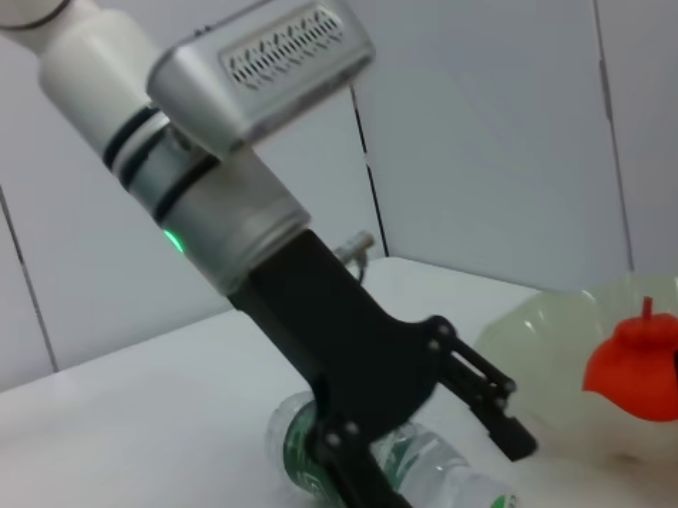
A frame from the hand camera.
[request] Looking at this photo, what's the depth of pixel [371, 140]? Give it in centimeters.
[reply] 102 centimeters
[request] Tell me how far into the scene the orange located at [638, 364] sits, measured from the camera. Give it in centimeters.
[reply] 50 centimeters
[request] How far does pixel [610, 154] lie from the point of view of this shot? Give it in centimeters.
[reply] 68 centimeters
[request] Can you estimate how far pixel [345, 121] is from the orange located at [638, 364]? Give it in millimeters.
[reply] 586 millimeters
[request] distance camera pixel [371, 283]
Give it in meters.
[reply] 0.96 meters
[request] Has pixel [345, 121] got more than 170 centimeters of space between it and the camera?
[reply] no
